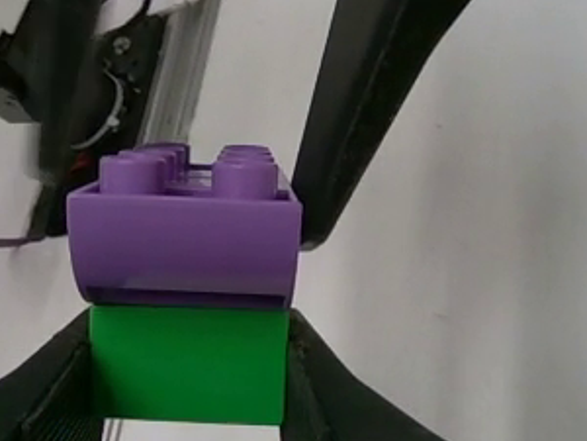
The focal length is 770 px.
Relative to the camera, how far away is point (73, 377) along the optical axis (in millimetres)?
108

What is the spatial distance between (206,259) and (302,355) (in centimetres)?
2.4

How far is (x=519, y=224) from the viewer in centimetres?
38.6

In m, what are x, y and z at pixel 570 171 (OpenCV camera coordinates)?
(0.134, -0.024, 0.384)

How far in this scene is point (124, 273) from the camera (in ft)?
0.347

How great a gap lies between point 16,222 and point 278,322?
562 mm

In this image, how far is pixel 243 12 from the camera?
0.586 metres

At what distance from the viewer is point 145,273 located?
10.6 cm

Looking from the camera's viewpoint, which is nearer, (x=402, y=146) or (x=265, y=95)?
(x=402, y=146)

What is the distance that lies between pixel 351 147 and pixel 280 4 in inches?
18.30

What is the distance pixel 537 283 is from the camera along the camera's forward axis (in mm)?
368

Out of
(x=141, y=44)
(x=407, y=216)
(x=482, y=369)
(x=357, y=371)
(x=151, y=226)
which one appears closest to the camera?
(x=151, y=226)

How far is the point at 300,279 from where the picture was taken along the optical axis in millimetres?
443

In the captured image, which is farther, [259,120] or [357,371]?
[259,120]

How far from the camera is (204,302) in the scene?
0.114m

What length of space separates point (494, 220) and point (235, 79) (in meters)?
0.238

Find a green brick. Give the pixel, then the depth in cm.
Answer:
[188,363], 11.8 cm

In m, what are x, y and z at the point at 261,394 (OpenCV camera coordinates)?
(-0.005, 0.027, 0.120)

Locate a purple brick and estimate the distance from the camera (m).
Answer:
(184, 226), 0.103 m
